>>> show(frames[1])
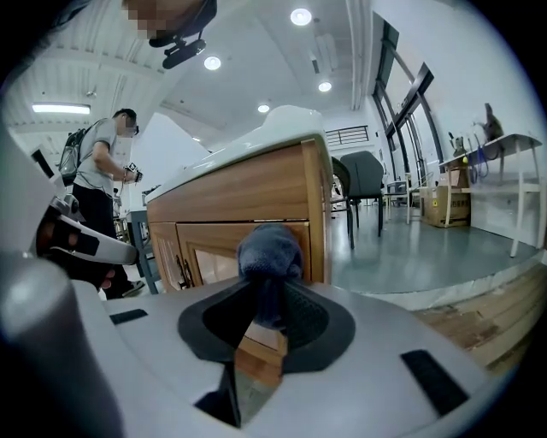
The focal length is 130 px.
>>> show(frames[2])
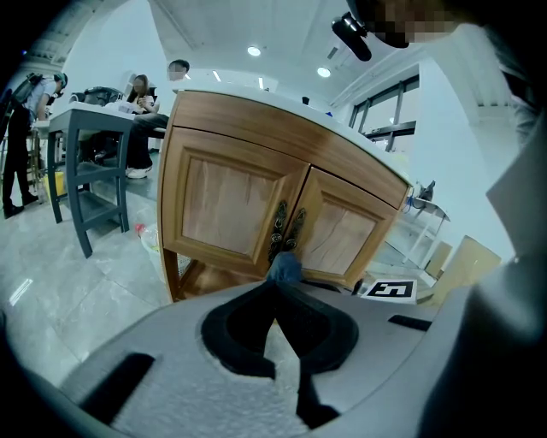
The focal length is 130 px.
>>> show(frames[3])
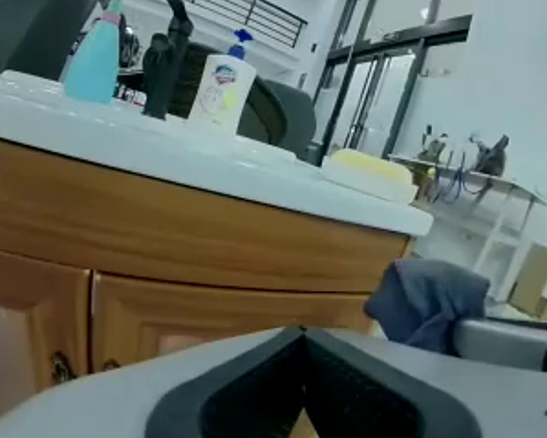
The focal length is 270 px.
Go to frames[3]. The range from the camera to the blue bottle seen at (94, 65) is 0.359 metres.
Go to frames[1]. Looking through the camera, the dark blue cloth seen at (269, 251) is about 0.103 metres away.
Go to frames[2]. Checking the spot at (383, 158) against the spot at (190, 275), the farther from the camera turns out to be the spot at (190, 275).
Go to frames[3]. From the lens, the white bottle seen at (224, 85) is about 0.444 metres away.
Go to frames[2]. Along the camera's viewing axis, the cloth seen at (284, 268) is 0.216 metres out.
